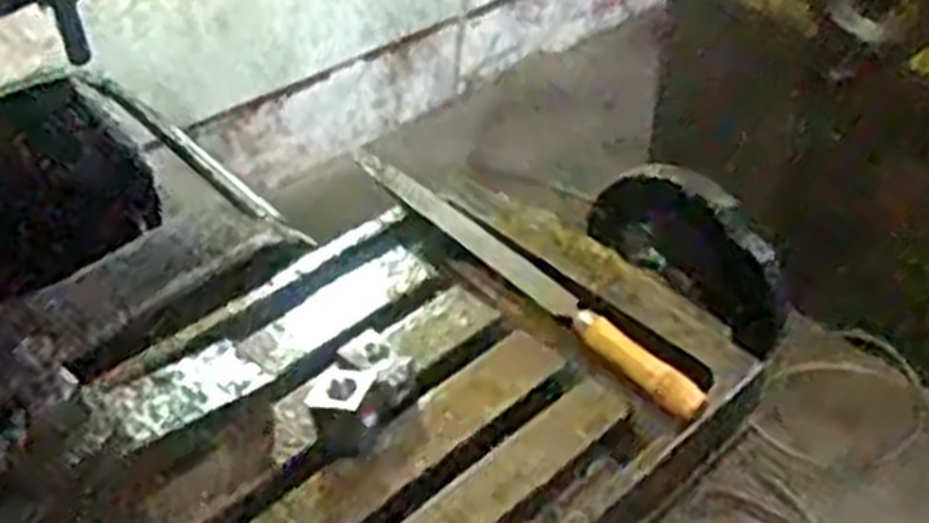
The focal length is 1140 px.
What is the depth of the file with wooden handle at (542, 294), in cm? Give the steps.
Endpoints: (367, 153), (699, 412)
Physical size ≈ 24.0 cm
Size in pixels = √((699 - 367)² + (412 - 153)²) = 421 px
Distance = focal length · physical size / size in pixels = 1140 · 24.0 / 421 = 65.0 cm
